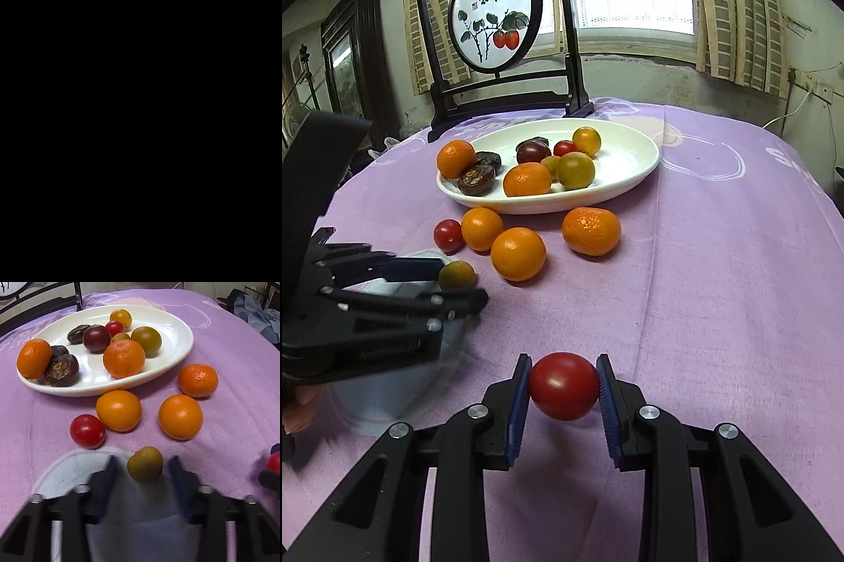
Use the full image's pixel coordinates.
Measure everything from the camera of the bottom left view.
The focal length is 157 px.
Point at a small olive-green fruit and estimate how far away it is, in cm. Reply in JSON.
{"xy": [145, 463], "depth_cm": 10.5}
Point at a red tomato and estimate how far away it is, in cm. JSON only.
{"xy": [87, 431], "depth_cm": 11.5}
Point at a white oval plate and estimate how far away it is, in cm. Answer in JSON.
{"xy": [181, 338], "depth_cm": 19.3}
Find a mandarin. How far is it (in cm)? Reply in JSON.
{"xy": [197, 379], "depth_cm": 14.2}
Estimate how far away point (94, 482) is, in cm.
8.4
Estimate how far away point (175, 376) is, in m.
0.18
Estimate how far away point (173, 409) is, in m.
0.12
